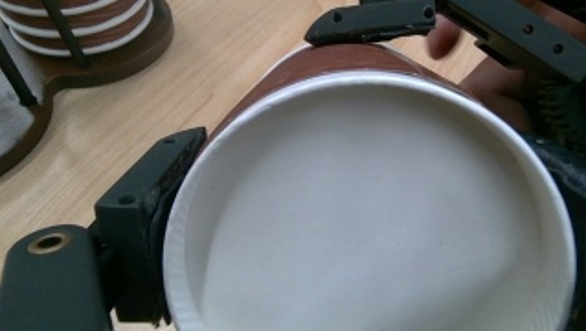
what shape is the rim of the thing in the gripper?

round, like a circle

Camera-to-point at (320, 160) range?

0.067 meters.

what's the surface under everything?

light wood-grain tabletop

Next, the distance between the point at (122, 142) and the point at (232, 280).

0.176 meters.

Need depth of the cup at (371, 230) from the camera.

0.070 meters.

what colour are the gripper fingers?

They're a very dark green, close to black.

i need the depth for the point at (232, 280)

0.075 meters.

